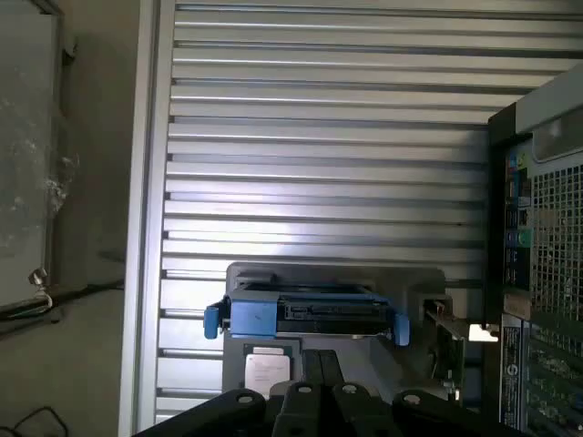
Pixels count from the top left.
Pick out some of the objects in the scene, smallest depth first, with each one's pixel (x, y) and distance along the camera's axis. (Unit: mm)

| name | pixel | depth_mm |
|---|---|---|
| blue and black bracket | [363, 313] | 206 |
| black cable | [37, 304] | 423 |
| clear plastic bag | [37, 172] | 1078 |

